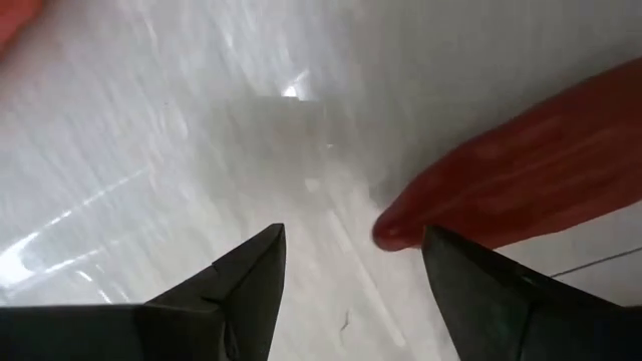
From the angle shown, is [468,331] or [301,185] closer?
[468,331]

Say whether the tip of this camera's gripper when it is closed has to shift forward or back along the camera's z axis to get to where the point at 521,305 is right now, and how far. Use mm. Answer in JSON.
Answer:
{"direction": "back", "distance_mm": 50}

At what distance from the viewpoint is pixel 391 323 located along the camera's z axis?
0.164 meters

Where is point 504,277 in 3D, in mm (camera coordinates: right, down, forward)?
(38, 20, 68)

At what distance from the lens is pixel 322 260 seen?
0.154 m

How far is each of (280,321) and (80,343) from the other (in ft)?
0.474

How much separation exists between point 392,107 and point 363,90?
13 mm

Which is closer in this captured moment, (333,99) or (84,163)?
(333,99)

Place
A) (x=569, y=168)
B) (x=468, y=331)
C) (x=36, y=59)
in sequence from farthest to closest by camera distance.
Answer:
(x=36, y=59) → (x=569, y=168) → (x=468, y=331)

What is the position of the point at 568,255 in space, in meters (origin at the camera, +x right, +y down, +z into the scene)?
(0.108, 0.032, 0.142)

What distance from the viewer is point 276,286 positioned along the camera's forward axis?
0.091 m

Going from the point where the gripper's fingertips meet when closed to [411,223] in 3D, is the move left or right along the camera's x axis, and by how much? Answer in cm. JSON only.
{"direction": "right", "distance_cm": 2.3}

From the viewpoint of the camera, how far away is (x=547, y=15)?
11.1 centimetres

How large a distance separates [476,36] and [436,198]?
0.060 meters

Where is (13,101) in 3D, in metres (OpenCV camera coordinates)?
(-0.136, -0.036, 0.141)

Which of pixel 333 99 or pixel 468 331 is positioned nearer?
pixel 468 331

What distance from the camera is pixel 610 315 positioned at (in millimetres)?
43

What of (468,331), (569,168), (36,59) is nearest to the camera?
(468,331)

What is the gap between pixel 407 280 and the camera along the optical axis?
0.506ft

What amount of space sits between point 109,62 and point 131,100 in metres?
0.016

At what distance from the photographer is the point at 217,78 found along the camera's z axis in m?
0.129

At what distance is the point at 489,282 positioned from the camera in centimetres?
6.9

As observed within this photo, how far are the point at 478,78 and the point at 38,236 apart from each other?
0.220m

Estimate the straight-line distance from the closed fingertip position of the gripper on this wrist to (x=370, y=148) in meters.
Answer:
0.042

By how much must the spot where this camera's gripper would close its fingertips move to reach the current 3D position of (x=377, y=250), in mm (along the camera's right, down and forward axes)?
(15, 12, 40)

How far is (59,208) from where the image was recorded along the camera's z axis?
0.519 feet
